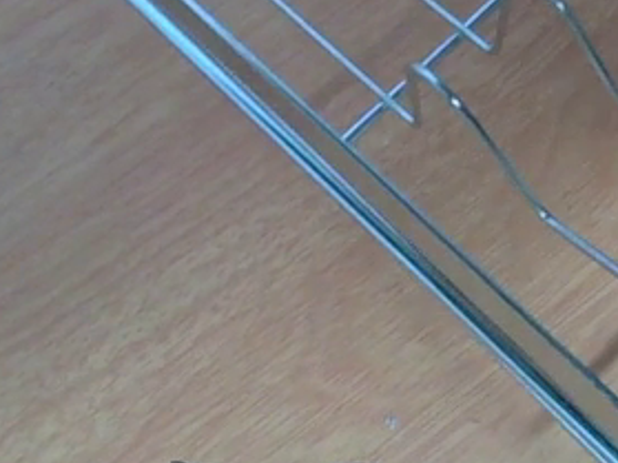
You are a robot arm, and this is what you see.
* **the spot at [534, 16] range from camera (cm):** 27
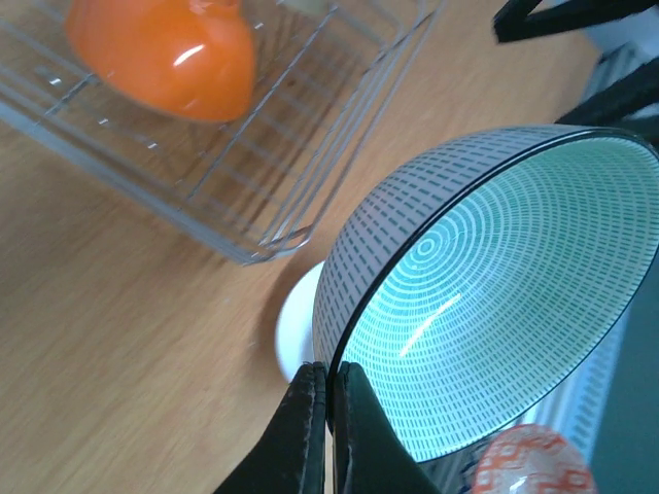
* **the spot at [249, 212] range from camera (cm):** 34
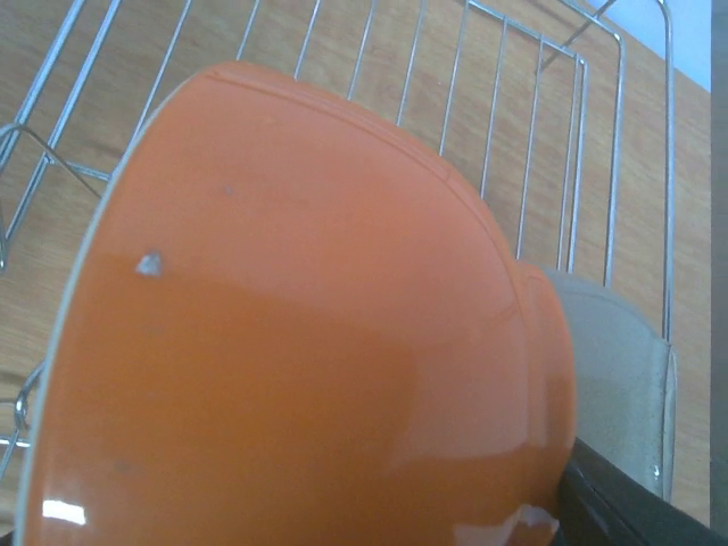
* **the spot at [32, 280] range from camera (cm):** 20
